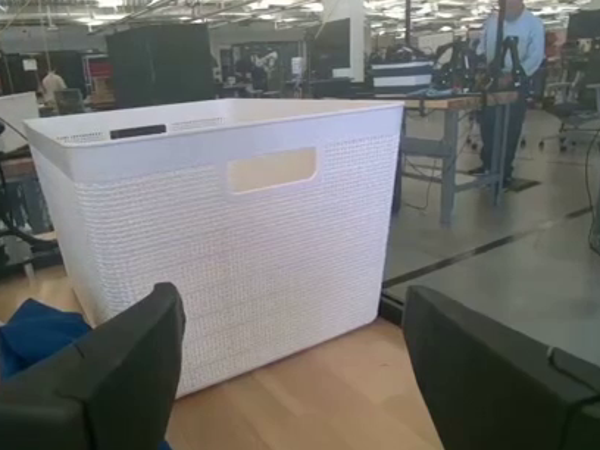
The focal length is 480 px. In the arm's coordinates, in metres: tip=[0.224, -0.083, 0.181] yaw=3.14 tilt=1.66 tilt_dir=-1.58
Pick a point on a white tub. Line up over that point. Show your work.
White tub: at (224, 236)
Where the gripper would land: below the picture
Offset right in the picture ≈ -0.034 m
Offset up in the picture ≈ 0.241 m
Picture right, in the arm's axes = (cos(yaw), sin(yaw)) = (cos(3.14), sin(3.14)) = (-1.000, 0.002)
Picture up, in the arm's axes = (-sin(yaw), cos(yaw)) = (-0.002, -1.000)
Move = offset right × picture right + offset up × picture up = -0.034 × (-1.000, 0.002) + 0.241 × (-0.002, -1.000) = (0.034, -0.241) m
Target = tip + move = (0.224, -0.083) + (0.034, -0.241) = (0.258, -0.324) m
Distance to move = √(0.034² + (-0.241)²) = 0.243 m
Lined up before the move (within 0.02 m)? 0.243 ≥ 0.02, so no
